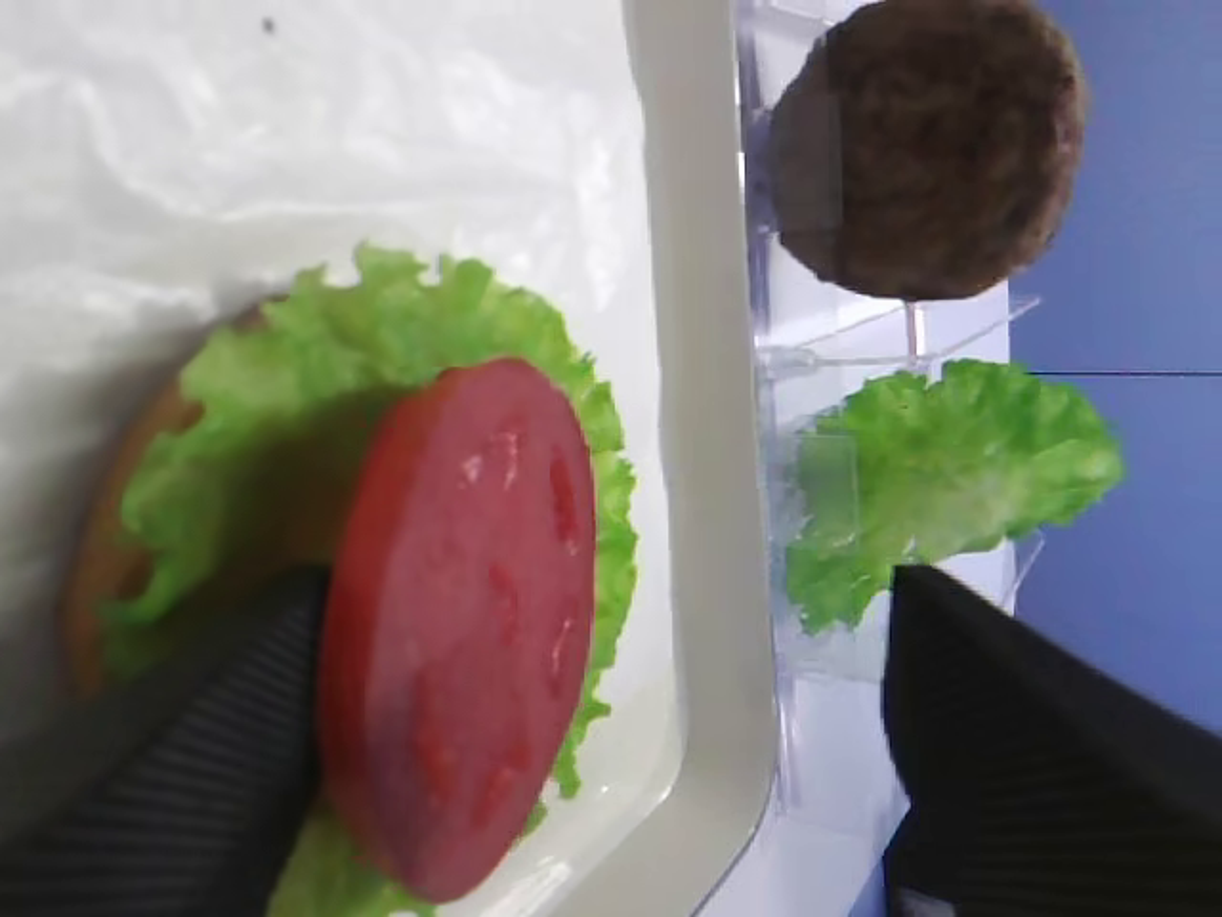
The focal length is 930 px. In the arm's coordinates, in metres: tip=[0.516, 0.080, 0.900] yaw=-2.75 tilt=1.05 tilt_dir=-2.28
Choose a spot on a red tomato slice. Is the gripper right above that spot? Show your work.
Red tomato slice: pixel (459, 631)
Spot straight below the gripper: (493, 615)
Offset right in the picture: about -0.009 m
Offset up in the picture: about -0.001 m
Picture right, in the arm's axes = (cos(yaw), sin(yaw)) = (cos(-2.75), sin(-2.75)) = (-0.924, -0.382)
Picture up, in the arm's axes = (-sin(yaw), cos(yaw)) = (0.382, -0.924)
Move = offset right * picture right + offset up * picture up = -0.009 * (-0.924, -0.382) + (-0.001) * (0.382, -0.924) = (0.008, 0.004) m
Goal = tip + move = (0.516, 0.080) + (0.008, 0.004) = (0.524, 0.084) m
Length of the move = sqrt(0.008^2 + 0.004^2) = 0.009 m
Lined up (within 0.02 m)? 0.009 < 0.02, so yes
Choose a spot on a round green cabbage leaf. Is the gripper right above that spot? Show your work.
Round green cabbage leaf: pixel (249, 383)
Spot straight below the gripper: (493, 615)
Offset right in the picture: about -0.022 m
Offset up in the picture: about 0.033 m
Picture right, in the arm's axes = (cos(yaw), sin(yaw)) = (cos(-2.75), sin(-2.75)) = (-0.924, -0.382)
Picture up, in the arm's axes = (-sin(yaw), cos(yaw)) = (0.382, -0.924)
Move = offset right * picture right + offset up * picture up = -0.022 * (-0.924, -0.382) + 0.033 * (0.382, -0.924) = (0.033, -0.022) m
Goal = tip + move = (0.516, 0.080) + (0.033, -0.022) = (0.549, 0.058) m
Length of the move = sqrt(0.033^2 + (-0.022)^2) = 0.040 m
Lined up (within 0.02 m)? 0.040 >= 0.02, so no
